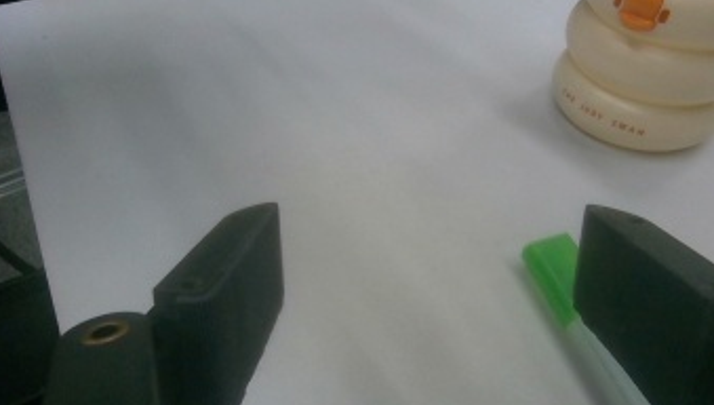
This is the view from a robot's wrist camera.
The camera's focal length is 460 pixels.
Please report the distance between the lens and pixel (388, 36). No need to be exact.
36 centimeters

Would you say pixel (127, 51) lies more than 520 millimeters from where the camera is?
no

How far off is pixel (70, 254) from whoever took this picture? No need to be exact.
23 centimeters

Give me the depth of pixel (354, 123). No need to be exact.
29 centimeters

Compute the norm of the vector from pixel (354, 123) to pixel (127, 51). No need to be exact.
20 centimeters

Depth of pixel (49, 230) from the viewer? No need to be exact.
24 centimeters

